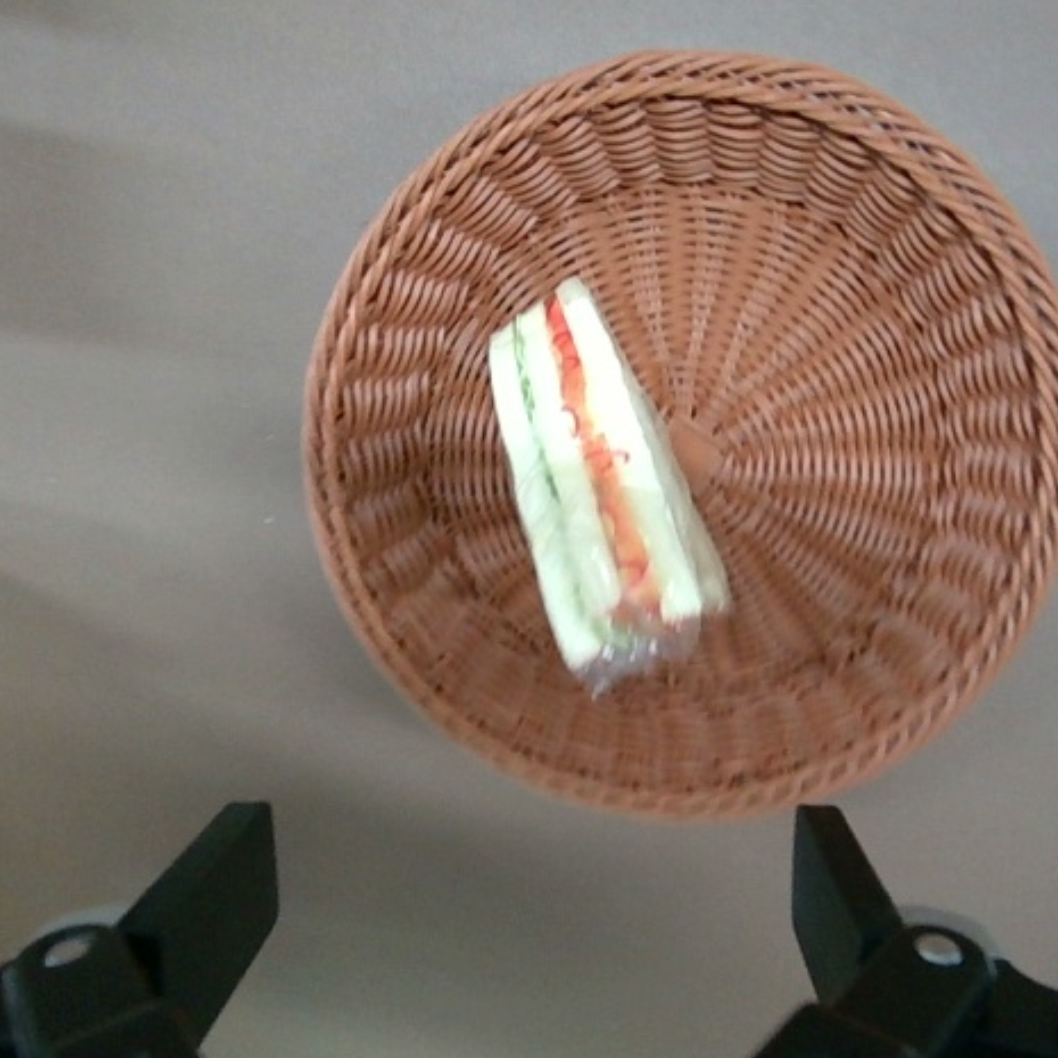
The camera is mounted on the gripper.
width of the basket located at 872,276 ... 28.9cm
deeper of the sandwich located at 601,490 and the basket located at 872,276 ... The basket
